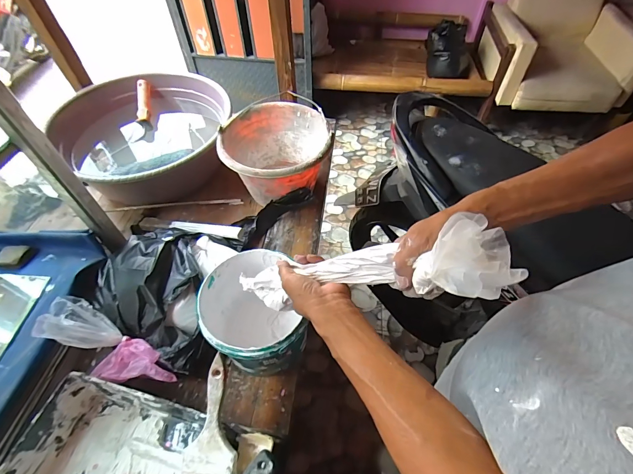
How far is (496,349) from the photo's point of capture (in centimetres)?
31.7

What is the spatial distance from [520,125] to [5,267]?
8.694ft

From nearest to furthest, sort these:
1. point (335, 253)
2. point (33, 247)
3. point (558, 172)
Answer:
1. point (558, 172)
2. point (33, 247)
3. point (335, 253)

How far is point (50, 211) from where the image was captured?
32.40 inches

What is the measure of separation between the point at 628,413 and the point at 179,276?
58.5 cm

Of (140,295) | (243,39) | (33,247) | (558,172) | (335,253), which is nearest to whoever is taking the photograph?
(558,172)

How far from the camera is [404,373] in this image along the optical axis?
1.020 ft

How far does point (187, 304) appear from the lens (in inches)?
22.09

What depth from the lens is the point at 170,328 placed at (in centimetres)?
55.1

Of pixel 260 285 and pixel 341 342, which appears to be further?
pixel 260 285

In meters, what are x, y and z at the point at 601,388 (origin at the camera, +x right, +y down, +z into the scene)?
(0.178, 0.095, 0.205)

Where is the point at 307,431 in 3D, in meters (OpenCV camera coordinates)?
(-0.035, 0.714, 1.205)

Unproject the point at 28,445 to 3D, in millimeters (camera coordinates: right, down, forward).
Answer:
(-414, 300, 475)

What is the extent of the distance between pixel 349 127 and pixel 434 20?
35.71 inches

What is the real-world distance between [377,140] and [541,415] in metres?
2.12

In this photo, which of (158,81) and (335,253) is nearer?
(158,81)

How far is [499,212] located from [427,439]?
0.723ft

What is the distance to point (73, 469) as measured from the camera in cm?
49.7

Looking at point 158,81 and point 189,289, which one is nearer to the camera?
point 189,289

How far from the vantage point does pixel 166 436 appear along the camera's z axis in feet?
1.63

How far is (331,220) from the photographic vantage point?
1.76 metres

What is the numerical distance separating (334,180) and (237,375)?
1520 mm

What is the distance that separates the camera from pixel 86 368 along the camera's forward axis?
0.59 meters
